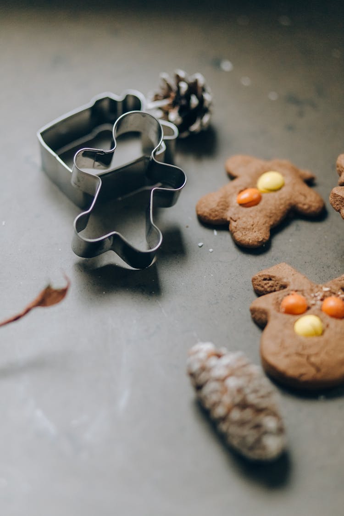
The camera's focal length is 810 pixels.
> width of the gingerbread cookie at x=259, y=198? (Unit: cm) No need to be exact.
Roughly 4cm
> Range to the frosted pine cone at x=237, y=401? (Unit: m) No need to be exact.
Roughly 0.31m
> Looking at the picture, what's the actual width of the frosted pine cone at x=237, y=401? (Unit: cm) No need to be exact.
Roughly 3cm
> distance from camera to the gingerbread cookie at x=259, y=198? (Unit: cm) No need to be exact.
Roughly 38cm
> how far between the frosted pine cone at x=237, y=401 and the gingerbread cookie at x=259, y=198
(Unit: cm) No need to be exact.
Roughly 11cm
